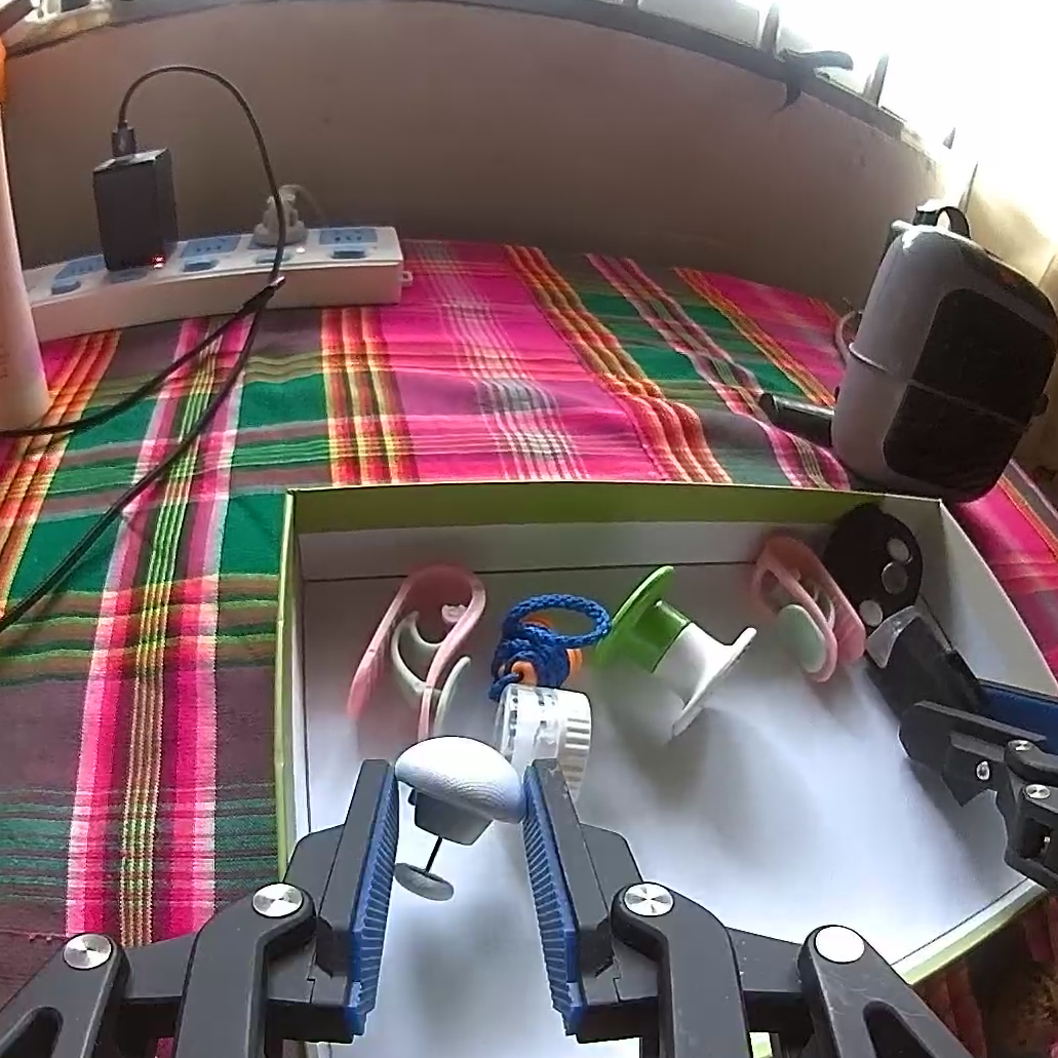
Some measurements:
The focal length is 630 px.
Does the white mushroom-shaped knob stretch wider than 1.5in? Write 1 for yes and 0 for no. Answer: 0
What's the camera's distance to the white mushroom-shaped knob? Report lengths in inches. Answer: 4.3
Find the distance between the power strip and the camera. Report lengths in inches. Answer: 11.5
